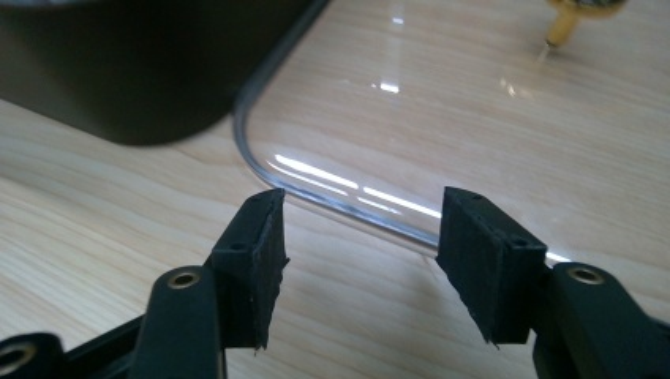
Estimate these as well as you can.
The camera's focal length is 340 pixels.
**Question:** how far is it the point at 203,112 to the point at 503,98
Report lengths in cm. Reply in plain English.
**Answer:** Measured point to point, the point at 203,112 and the point at 503,98 are 13.3 centimetres apart.

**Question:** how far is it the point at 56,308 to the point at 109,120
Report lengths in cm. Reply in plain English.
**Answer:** Measured point to point, the point at 56,308 and the point at 109,120 are 6.9 centimetres apart.

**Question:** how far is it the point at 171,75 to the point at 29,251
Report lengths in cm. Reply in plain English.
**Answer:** Measured point to point, the point at 171,75 and the point at 29,251 are 8.2 centimetres apart.

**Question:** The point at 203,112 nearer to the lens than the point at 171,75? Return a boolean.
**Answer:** false

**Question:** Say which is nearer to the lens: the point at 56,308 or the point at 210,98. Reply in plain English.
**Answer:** Between the point at 56,308 and the point at 210,98, the one that comes first in depth is the point at 56,308.

